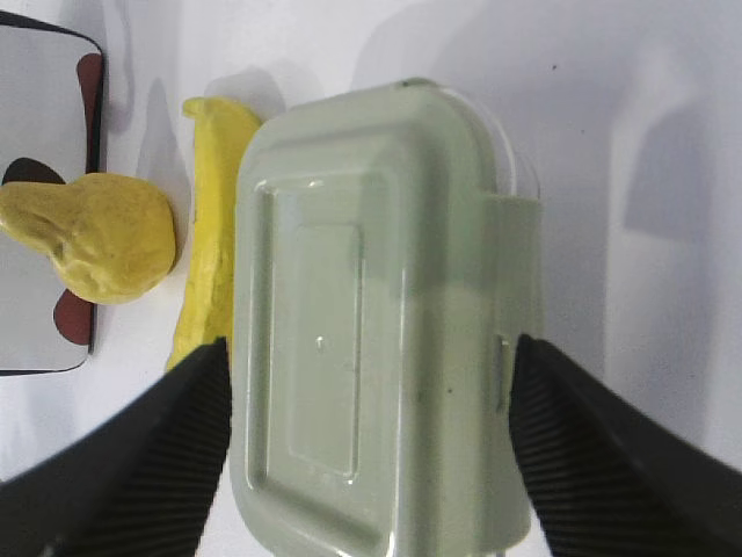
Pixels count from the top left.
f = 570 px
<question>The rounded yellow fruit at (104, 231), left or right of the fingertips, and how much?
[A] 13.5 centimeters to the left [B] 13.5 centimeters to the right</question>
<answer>A</answer>
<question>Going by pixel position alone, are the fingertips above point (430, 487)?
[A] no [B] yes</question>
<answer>B</answer>
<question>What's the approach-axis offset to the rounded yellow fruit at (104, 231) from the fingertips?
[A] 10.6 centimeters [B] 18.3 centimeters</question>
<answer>B</answer>
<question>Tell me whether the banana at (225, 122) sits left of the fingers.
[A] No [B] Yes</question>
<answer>B</answer>
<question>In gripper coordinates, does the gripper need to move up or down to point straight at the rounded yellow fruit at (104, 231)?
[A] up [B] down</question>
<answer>B</answer>
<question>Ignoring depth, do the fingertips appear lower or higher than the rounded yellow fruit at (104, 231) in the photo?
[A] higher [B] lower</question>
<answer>B</answer>
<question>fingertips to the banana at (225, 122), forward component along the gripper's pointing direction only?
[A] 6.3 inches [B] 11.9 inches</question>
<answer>A</answer>
